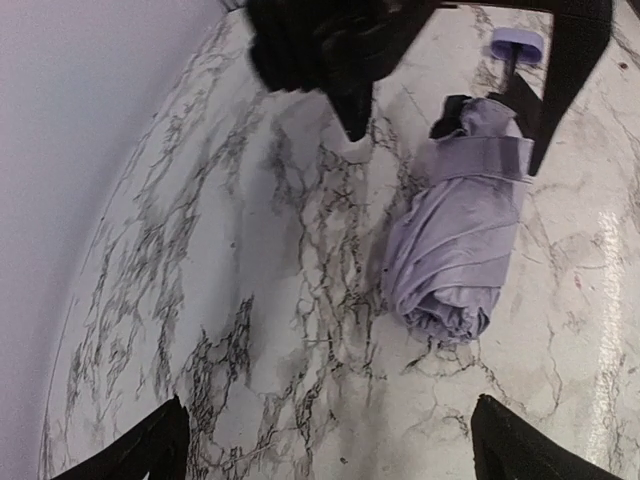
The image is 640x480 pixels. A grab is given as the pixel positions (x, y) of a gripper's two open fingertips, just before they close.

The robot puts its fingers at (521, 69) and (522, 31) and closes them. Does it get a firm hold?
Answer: Yes

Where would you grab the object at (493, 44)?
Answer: [[511, 73], [530, 27]]

